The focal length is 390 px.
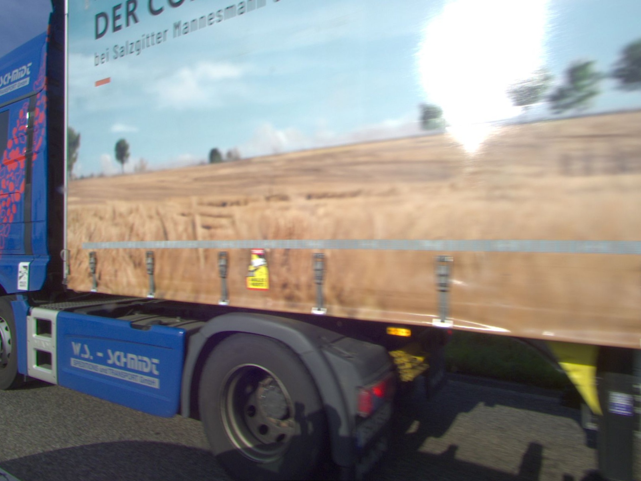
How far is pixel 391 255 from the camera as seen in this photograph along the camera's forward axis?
81.9 inches

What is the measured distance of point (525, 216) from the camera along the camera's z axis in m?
2.12

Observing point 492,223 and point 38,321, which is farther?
point 38,321

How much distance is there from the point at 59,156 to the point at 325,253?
3201mm

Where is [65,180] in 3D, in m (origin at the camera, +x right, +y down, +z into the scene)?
(-2.20, -0.50, 3.34)

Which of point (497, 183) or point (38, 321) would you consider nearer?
point (497, 183)

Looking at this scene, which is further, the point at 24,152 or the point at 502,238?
the point at 24,152

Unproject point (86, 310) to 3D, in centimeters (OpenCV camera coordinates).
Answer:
(-216, 62, 354)

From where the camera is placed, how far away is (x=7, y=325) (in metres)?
4.01

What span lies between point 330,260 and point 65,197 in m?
2.43

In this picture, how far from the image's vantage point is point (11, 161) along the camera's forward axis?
4006 millimetres

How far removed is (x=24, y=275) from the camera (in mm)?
3796

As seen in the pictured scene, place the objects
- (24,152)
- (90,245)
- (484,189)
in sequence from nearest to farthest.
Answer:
(484,189)
(90,245)
(24,152)

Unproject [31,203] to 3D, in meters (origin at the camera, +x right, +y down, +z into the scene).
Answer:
(-2.82, -0.35, 3.75)

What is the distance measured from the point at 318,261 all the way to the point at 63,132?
329cm

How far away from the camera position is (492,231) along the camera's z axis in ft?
6.85

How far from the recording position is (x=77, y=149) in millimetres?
3232

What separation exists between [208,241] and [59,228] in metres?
2.40

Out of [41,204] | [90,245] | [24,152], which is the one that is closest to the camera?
[90,245]

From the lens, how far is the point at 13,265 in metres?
3.88

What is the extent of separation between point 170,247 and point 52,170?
2207mm

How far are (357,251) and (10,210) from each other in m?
3.96

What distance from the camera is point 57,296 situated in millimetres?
4221
